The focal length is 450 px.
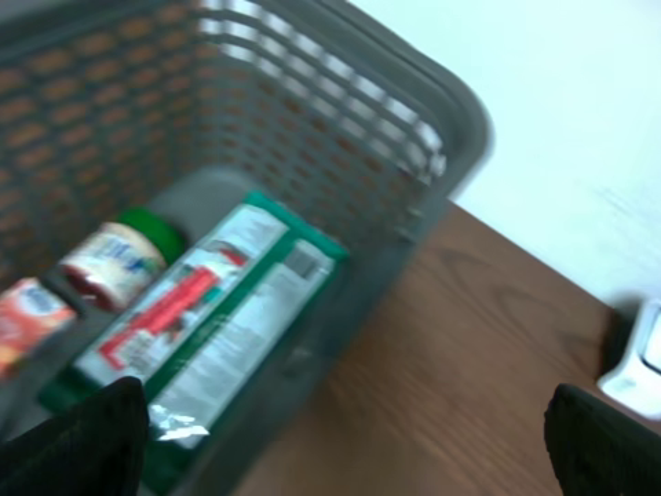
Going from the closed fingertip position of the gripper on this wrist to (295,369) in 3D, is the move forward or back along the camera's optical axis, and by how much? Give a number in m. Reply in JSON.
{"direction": "forward", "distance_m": 0.107}

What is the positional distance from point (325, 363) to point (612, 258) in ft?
1.796

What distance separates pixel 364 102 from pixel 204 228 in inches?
9.19

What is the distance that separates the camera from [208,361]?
0.430 m

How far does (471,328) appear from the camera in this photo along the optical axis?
570 mm

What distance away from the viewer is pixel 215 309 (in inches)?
17.89

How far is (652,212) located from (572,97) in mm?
178

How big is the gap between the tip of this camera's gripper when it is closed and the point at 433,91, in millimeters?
321

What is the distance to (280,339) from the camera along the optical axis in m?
0.456

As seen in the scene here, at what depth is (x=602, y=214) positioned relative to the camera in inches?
22.06

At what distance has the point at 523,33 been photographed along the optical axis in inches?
18.94

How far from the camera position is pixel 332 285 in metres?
0.498

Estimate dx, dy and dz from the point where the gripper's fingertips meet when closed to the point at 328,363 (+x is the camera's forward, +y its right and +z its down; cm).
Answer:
(11.5, -0.5, 2.0)

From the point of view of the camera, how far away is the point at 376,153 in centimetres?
42.9

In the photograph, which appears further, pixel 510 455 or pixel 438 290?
pixel 438 290

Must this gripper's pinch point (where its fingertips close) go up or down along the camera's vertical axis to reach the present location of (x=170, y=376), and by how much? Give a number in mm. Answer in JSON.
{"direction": "down", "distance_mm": 84}

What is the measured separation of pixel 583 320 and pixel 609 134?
268 millimetres

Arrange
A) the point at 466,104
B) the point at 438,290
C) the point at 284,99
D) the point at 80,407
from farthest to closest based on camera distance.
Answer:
the point at 438,290 → the point at 284,99 → the point at 466,104 → the point at 80,407

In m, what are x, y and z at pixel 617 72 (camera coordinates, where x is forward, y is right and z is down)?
(0.454, 0.304, -0.186)

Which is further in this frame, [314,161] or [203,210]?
[203,210]

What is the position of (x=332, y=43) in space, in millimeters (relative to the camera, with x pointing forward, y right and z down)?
(391, 2, -179)

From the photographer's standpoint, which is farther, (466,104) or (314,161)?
(314,161)

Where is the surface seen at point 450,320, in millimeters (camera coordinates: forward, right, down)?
(569, 156, 93)

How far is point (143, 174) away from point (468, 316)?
16.69 inches

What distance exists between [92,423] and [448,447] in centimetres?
47.9

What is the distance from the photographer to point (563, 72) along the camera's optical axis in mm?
483

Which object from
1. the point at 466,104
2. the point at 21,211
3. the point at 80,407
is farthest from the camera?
the point at 21,211
